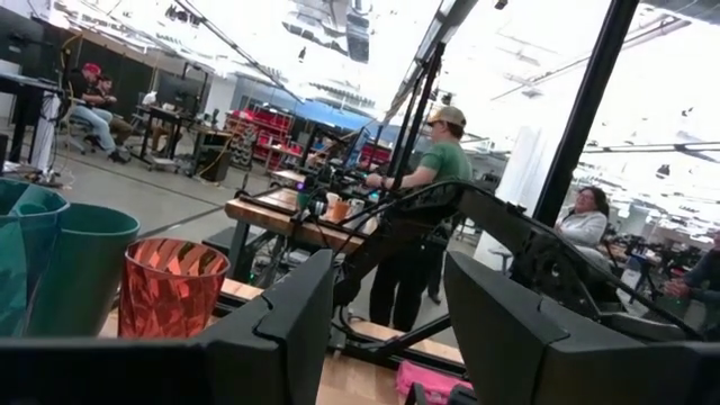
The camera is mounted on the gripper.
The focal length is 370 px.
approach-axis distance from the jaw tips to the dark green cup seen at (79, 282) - 16.8 centimetres.
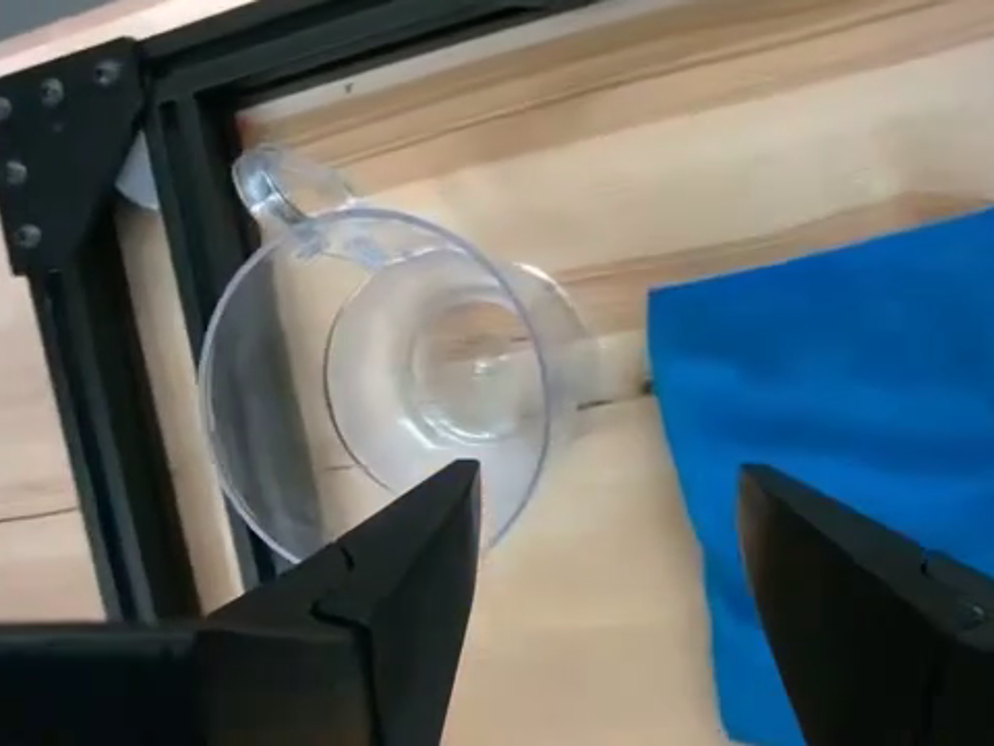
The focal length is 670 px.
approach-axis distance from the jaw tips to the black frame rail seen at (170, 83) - 11.6 centimetres.
